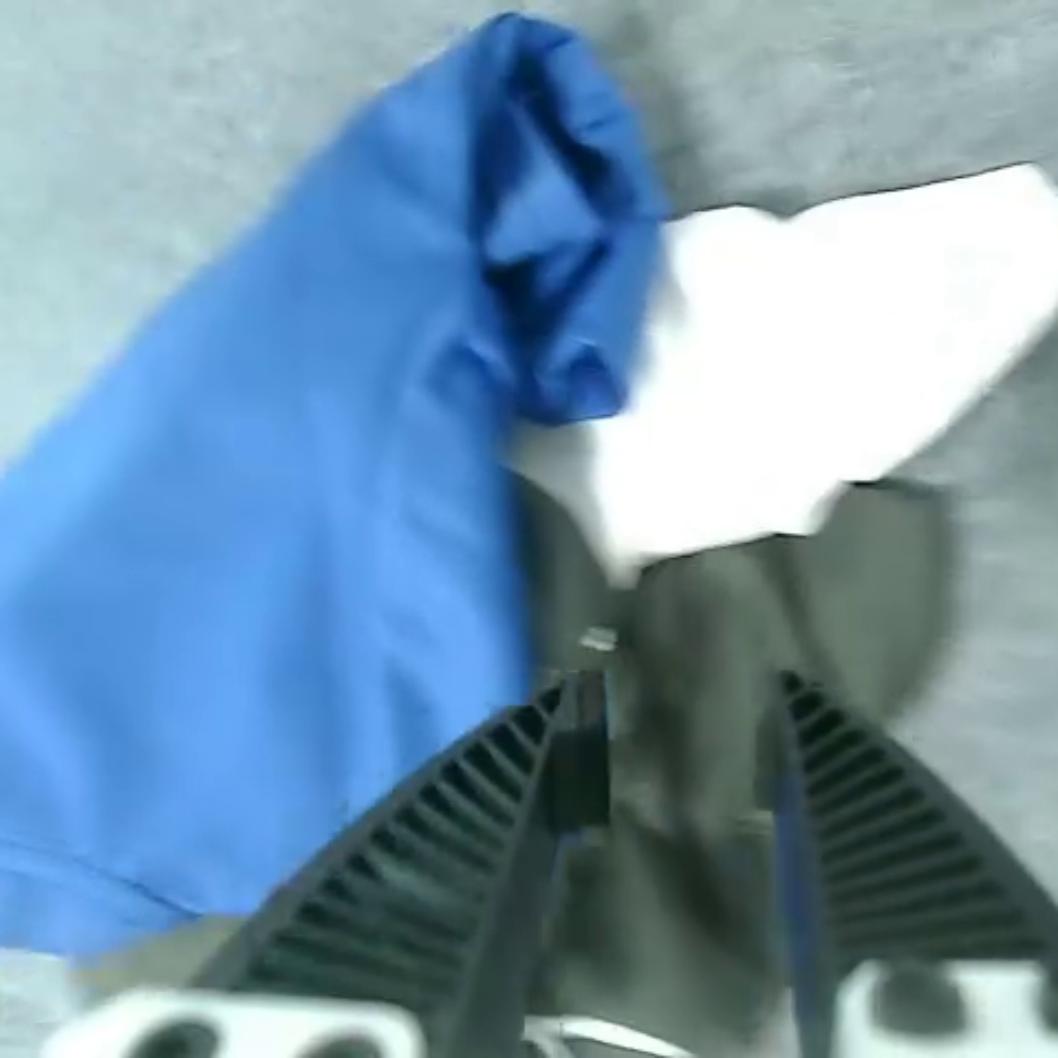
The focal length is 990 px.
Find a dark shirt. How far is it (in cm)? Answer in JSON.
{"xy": [865, 598], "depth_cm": 24.2}
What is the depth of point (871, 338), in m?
0.242
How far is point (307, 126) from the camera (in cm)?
32.7
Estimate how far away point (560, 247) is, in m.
0.234
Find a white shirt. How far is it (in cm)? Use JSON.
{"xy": [843, 355], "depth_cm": 24.3}
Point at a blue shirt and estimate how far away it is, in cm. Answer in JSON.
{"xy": [250, 640], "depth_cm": 21.0}
